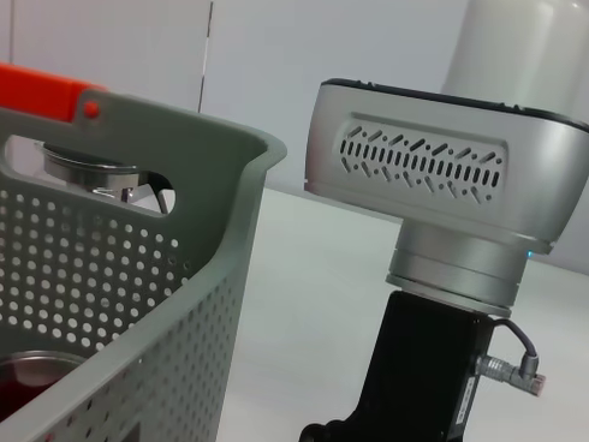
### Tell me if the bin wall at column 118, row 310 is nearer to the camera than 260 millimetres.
No.

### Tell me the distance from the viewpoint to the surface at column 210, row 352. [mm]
340

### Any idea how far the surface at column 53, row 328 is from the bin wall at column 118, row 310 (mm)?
45

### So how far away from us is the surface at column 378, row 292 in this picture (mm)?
688

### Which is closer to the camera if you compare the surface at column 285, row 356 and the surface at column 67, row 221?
surface at column 67, row 221

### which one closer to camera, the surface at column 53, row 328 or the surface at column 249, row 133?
surface at column 249, row 133

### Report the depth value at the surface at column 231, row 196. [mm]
398

